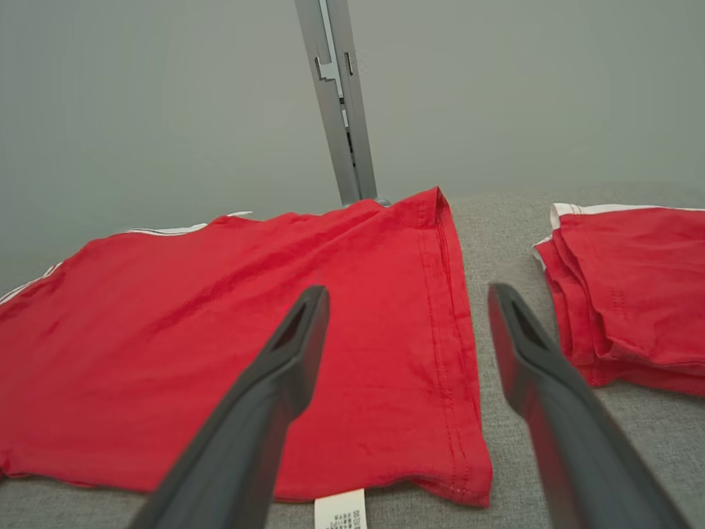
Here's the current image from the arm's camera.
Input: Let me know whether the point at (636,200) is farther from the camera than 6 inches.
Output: Yes
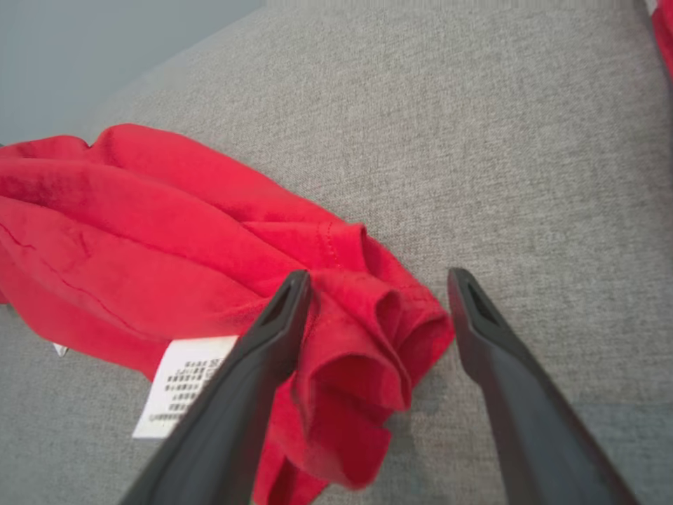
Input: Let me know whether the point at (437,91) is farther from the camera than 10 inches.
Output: No
